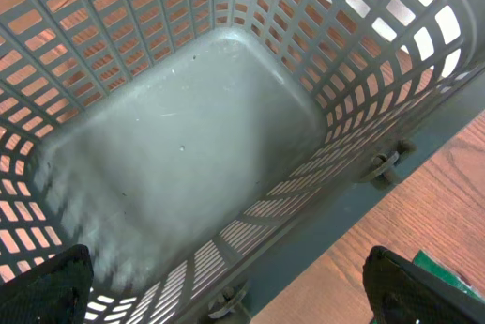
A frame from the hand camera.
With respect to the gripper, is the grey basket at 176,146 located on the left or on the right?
left

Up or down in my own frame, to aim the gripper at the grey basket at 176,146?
down

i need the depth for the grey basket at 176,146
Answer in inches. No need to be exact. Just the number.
16

